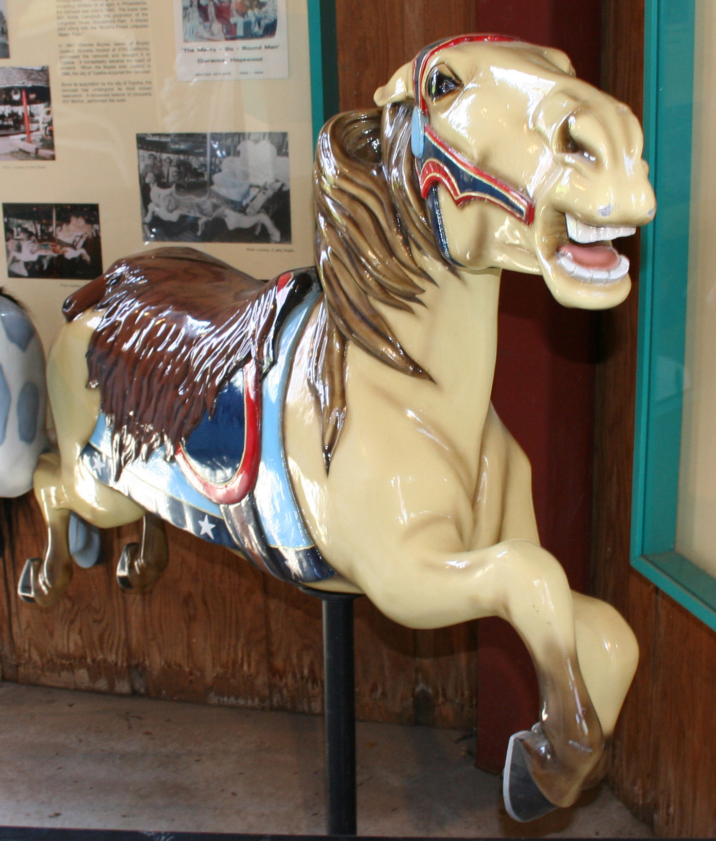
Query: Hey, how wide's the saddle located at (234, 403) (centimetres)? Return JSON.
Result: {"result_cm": 33}
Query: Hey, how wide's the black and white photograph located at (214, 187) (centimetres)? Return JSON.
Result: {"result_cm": 34}
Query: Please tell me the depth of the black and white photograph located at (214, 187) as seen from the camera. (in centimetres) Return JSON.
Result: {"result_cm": 311}
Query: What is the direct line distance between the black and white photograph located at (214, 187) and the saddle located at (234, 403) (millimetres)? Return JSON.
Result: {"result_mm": 1245}
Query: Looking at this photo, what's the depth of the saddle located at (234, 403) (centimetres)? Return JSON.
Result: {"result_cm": 198}
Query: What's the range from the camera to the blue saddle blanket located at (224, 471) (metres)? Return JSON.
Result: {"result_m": 2.01}
